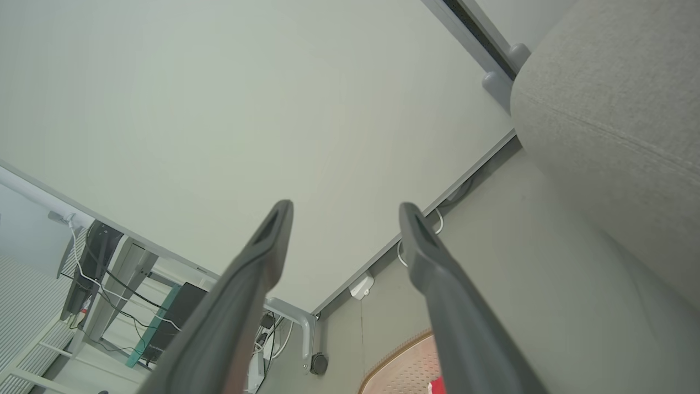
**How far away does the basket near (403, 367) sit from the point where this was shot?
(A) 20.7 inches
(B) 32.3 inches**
(A) 20.7 inches

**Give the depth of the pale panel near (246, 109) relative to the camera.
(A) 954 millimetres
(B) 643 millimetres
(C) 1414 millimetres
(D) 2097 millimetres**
(B) 643 millimetres

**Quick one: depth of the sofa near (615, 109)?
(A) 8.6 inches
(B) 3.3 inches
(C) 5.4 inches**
(A) 8.6 inches

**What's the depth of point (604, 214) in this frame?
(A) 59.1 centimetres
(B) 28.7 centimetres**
(B) 28.7 centimetres

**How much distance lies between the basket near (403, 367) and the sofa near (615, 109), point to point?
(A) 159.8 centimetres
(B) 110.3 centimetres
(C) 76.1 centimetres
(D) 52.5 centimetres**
(D) 52.5 centimetres

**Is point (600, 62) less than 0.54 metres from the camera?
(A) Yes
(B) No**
(A) Yes

